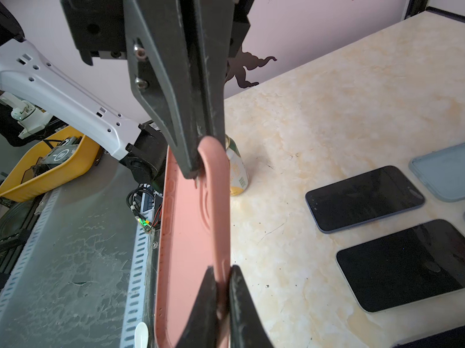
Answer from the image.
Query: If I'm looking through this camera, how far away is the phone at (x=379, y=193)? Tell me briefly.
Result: It's roughly 0.297 m from the lens.
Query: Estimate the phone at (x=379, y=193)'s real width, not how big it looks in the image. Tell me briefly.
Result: The phone at (x=379, y=193): about 0.072 m.
